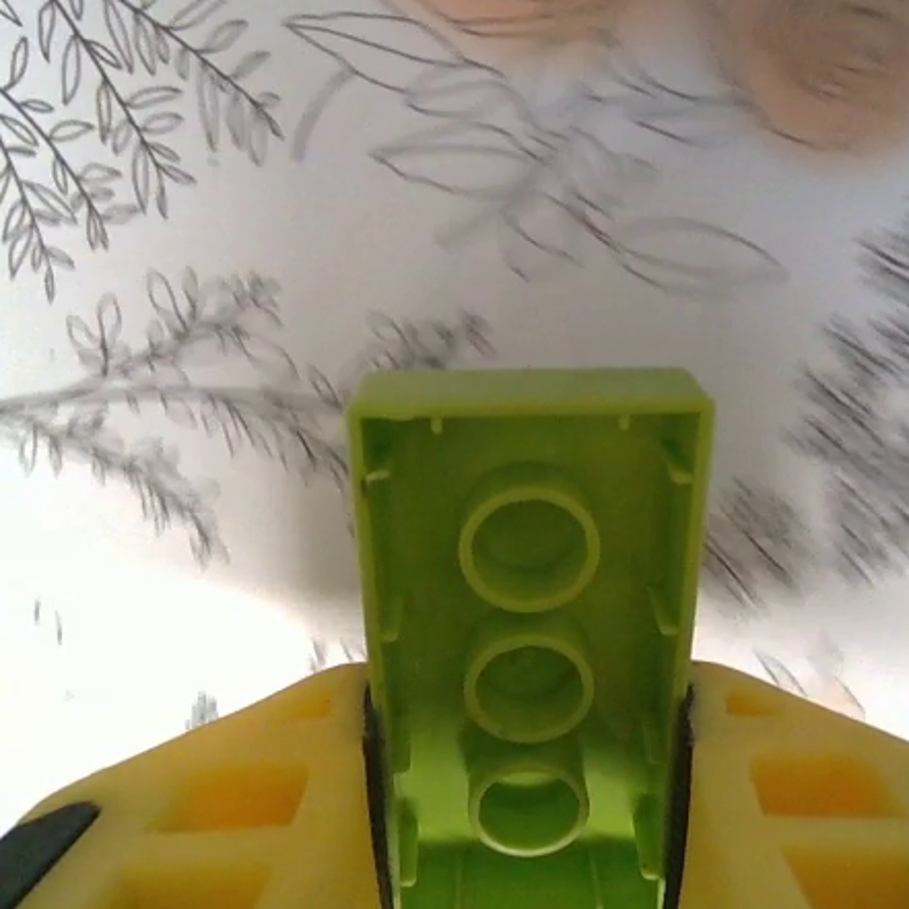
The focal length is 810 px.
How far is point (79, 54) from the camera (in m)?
0.092
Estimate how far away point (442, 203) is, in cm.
9.7
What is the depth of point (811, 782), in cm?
7.0
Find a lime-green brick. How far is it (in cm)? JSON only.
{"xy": [532, 497], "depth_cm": 7.3}
